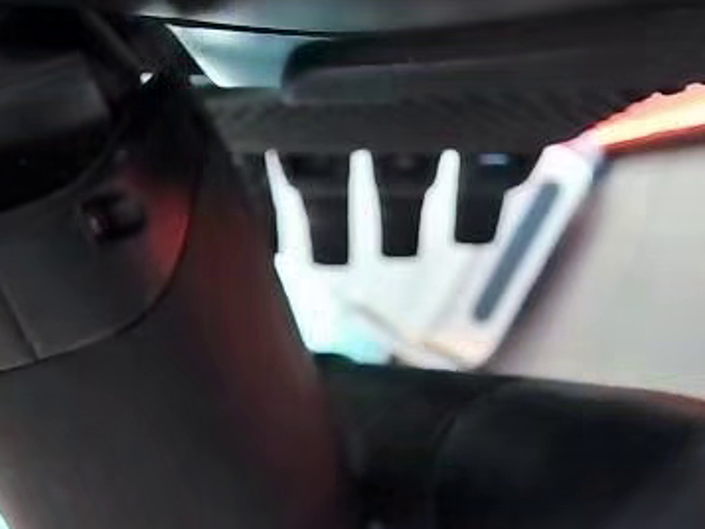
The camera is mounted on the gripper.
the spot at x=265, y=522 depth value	0.064 m
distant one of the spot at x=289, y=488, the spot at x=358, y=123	the spot at x=358, y=123
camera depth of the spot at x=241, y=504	0.063 m
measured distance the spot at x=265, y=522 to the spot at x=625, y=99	0.064 m
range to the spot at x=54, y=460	0.058 m
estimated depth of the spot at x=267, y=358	0.064 m
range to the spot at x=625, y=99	0.074 m
